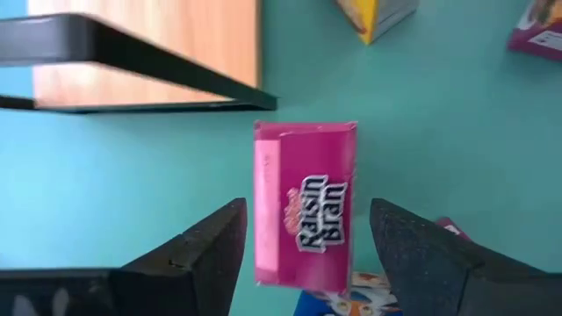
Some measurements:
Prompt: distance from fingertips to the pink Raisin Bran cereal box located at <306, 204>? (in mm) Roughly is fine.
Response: Looks like 3 mm.

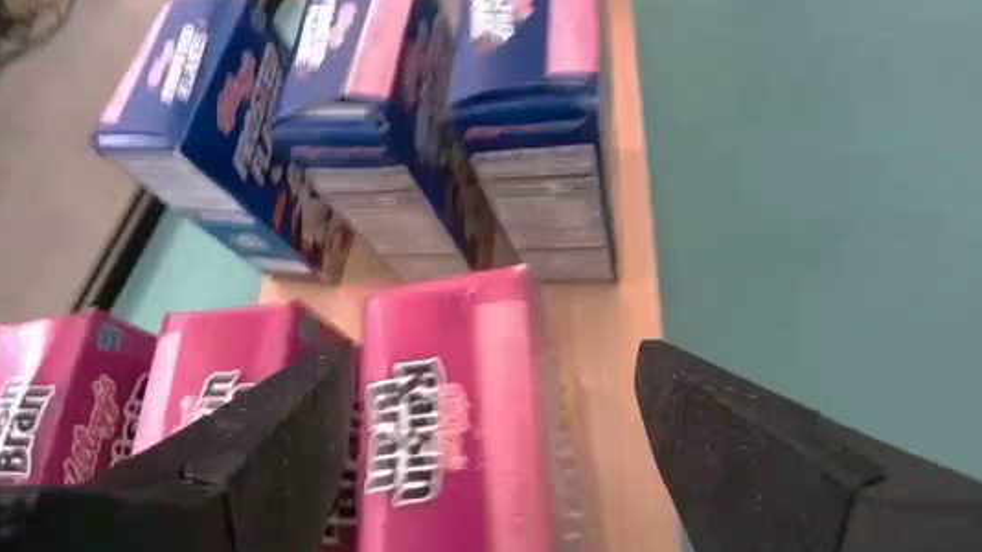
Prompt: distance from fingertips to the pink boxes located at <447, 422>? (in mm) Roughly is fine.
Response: Looks like 24 mm.

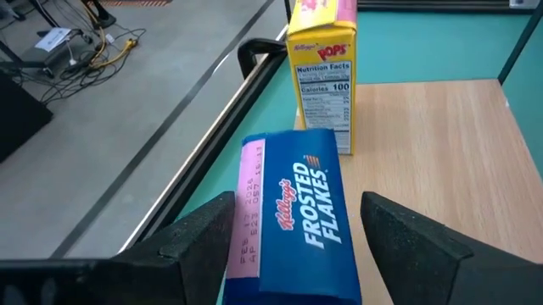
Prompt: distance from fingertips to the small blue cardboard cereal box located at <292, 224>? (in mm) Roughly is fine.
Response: Looks like 21 mm.

